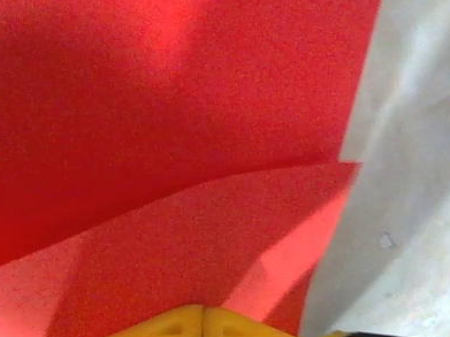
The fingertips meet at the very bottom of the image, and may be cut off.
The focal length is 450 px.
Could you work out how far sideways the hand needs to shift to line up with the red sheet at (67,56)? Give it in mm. 19 mm left
